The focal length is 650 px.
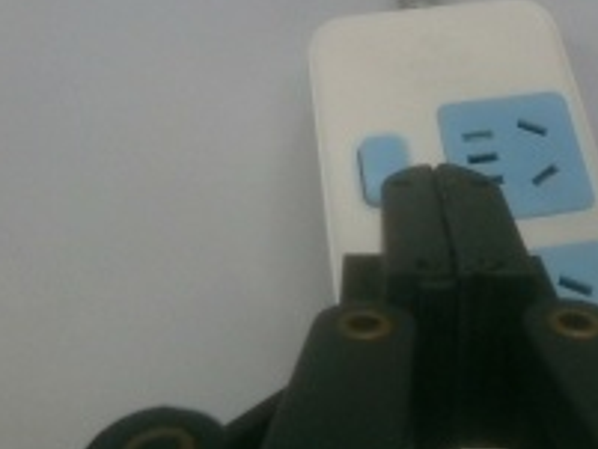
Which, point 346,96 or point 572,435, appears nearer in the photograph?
point 572,435

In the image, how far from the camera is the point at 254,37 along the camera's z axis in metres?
0.214

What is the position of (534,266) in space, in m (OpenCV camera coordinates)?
(0.030, 0.005, 0.081)

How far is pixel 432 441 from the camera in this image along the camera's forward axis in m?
0.082

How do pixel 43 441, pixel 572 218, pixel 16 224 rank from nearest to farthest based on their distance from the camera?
pixel 572 218 < pixel 43 441 < pixel 16 224

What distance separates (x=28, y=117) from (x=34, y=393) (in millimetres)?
85

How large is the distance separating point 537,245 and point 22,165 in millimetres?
152

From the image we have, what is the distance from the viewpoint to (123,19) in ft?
0.728

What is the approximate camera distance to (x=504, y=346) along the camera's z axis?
7.9 cm

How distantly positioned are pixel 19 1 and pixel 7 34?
14mm

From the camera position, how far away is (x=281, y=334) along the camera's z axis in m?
0.178

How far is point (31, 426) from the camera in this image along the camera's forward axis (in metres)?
0.177

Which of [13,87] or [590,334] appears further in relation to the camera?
[13,87]

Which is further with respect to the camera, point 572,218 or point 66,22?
point 66,22

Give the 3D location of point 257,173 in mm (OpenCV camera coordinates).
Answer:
(-12, -15, 196)

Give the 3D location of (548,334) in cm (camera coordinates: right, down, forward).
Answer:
(2.7, 1.2, 6.9)

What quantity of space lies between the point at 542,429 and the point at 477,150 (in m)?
0.101

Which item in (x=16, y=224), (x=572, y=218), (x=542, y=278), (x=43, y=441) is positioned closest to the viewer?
(x=542, y=278)

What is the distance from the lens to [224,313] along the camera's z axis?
0.182 m

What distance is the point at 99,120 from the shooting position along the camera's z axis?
0.208 metres

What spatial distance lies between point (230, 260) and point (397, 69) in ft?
0.231

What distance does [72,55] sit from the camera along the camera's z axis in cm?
21.8

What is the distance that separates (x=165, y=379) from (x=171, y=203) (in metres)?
0.050
